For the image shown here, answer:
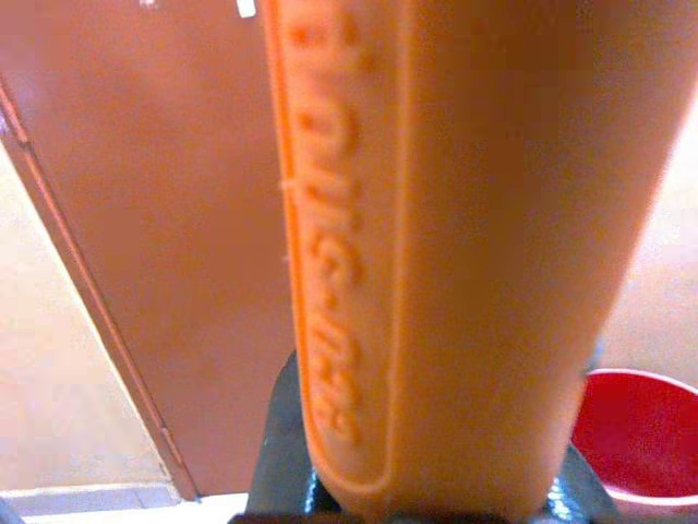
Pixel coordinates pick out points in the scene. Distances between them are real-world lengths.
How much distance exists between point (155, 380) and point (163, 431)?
14.8 centimetres

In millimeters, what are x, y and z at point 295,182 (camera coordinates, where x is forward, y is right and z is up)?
(62, -8, 11)

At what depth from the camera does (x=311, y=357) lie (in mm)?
69

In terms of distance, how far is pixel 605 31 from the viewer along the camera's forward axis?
0.042 metres

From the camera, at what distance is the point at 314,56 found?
2.03 inches

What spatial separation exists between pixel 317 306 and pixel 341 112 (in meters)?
0.027

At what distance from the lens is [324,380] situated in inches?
2.66

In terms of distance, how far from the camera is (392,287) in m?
0.057

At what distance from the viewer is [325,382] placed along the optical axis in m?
0.068

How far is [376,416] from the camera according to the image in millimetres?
64

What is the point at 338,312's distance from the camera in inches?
2.46

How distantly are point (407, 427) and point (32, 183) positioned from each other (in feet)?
3.085

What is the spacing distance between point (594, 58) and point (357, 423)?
5.4 centimetres

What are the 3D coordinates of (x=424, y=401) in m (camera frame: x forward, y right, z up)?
(0.061, 0.010, -0.019)

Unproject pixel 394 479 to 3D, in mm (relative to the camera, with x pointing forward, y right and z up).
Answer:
(66, 6, -32)

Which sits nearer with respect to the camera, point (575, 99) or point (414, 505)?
point (575, 99)

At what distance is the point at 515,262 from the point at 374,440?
0.033 m

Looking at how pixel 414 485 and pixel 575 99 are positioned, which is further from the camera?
pixel 414 485

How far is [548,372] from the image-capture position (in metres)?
0.059
